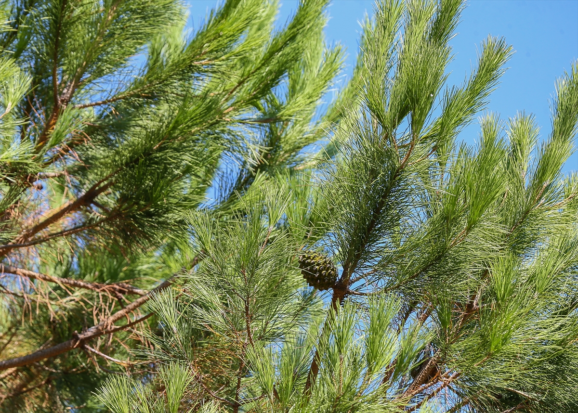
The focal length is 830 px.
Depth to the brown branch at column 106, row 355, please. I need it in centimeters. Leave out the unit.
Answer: 195
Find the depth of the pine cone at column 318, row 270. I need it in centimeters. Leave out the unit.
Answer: 134
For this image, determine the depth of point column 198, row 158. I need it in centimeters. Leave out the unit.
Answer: 180
